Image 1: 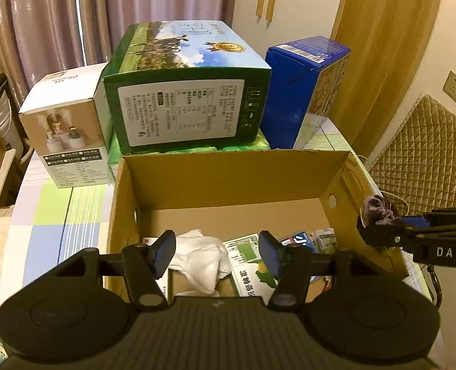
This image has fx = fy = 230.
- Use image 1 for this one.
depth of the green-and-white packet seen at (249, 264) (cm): 29.9
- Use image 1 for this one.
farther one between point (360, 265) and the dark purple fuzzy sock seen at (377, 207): dark purple fuzzy sock seen at (377, 207)
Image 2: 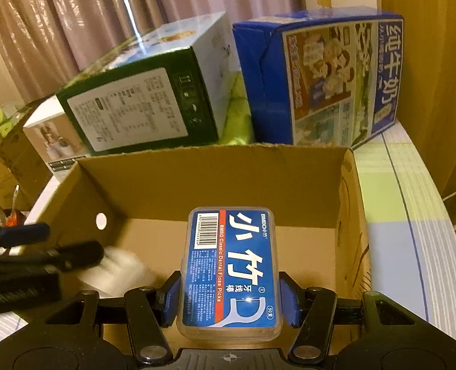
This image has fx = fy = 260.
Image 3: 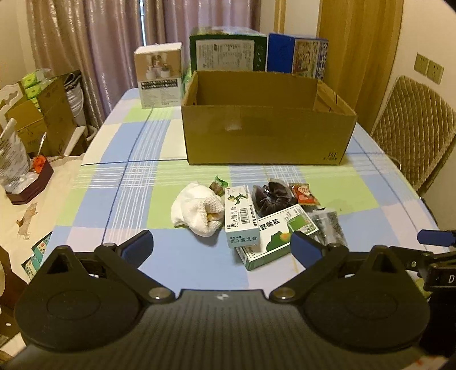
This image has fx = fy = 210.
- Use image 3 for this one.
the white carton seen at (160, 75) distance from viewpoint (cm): 53.8
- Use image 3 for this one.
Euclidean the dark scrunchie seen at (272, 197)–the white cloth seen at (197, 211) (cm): 12.6
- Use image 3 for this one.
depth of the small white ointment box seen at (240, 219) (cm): 25.6
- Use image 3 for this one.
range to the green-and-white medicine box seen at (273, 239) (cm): 27.3
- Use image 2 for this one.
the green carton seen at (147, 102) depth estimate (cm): 28.6
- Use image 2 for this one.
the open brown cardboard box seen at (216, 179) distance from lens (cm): 28.8
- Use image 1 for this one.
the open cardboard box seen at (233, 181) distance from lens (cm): 33.0
